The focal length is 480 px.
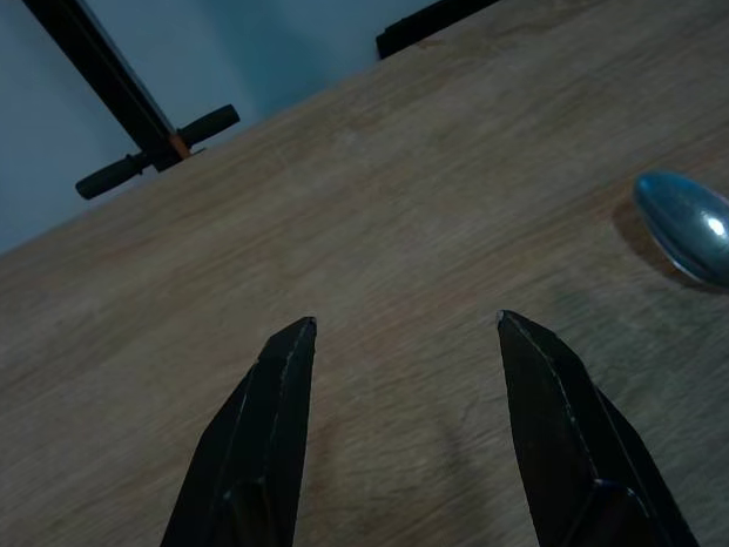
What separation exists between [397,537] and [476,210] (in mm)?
166

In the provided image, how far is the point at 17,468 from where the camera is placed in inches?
9.53

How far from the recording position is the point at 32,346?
0.975 ft

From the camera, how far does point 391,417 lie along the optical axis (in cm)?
20.5

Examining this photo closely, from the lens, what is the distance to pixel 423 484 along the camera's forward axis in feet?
0.606

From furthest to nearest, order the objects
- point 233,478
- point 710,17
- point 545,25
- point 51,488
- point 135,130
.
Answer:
point 135,130 > point 545,25 > point 710,17 > point 51,488 > point 233,478

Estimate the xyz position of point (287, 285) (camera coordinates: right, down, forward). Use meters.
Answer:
(-0.044, 0.007, 0.270)

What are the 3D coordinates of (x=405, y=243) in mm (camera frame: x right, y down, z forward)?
(22, -17, 264)

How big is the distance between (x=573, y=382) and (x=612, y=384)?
0.424 ft

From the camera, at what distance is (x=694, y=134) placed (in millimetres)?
256

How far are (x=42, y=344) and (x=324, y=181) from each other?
0.662 ft

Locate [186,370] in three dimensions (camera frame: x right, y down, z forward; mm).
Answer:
(-93, 50, 252)

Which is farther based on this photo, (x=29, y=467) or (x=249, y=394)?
(x=29, y=467)

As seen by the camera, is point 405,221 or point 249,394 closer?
point 249,394

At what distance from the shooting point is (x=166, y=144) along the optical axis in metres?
0.719

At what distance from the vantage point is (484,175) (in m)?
0.281

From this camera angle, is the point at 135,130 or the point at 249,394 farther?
the point at 135,130

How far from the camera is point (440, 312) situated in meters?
0.230

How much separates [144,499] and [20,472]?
3.13 inches

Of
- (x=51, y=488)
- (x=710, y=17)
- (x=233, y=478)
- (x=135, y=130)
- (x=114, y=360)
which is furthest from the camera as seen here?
(x=135, y=130)

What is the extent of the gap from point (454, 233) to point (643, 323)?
100 mm

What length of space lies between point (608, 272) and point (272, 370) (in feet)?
0.610

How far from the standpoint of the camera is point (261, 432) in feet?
0.236
